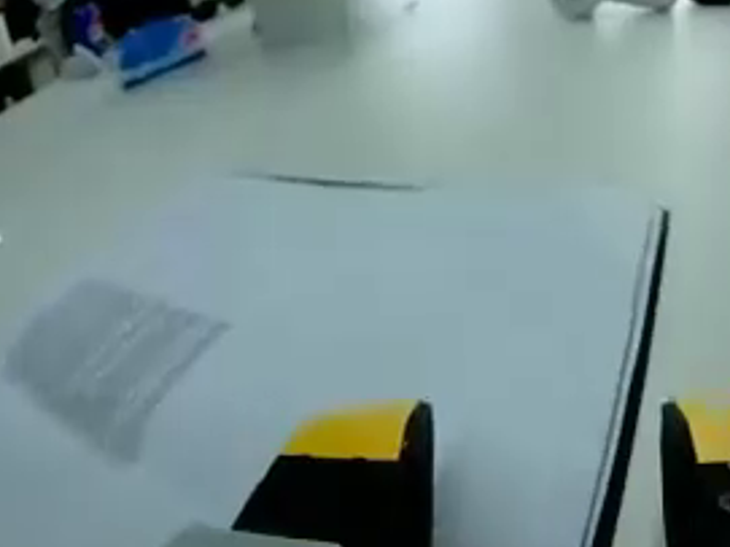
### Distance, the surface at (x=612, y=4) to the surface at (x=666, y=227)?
0.439 meters.

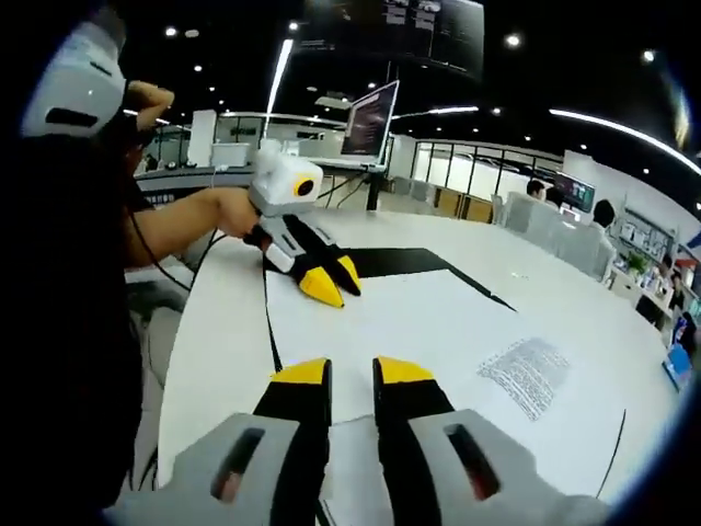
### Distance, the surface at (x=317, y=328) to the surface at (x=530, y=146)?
6.146 meters.

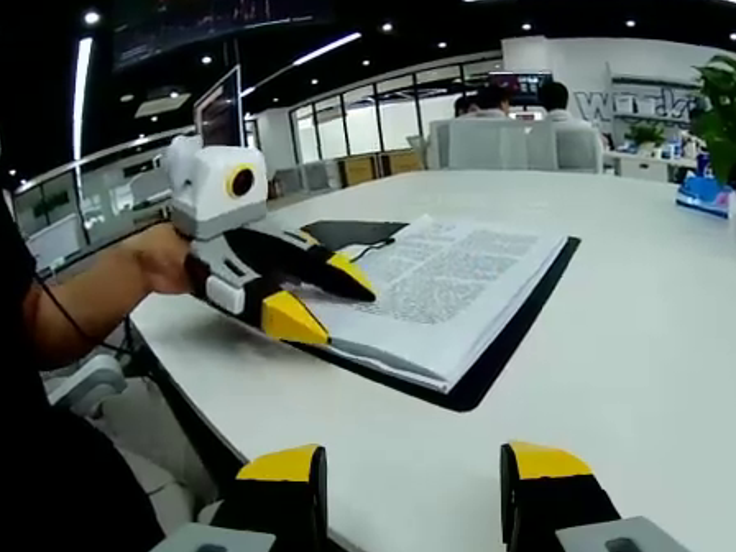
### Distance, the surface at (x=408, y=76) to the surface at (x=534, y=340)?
6.209 meters.

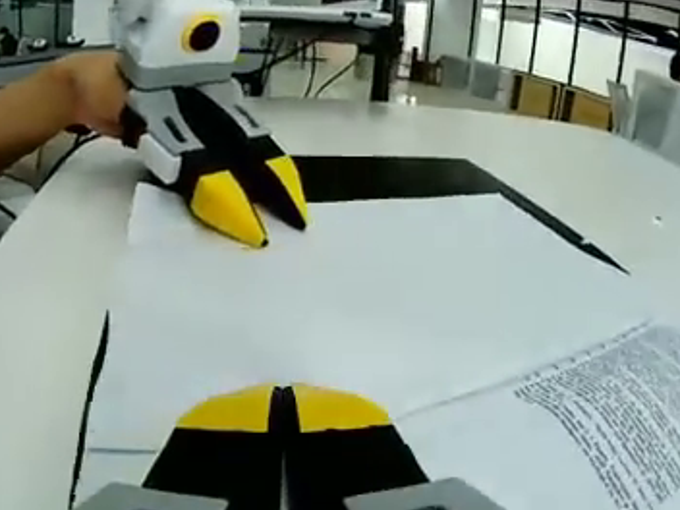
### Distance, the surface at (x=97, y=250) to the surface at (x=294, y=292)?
0.113 meters.

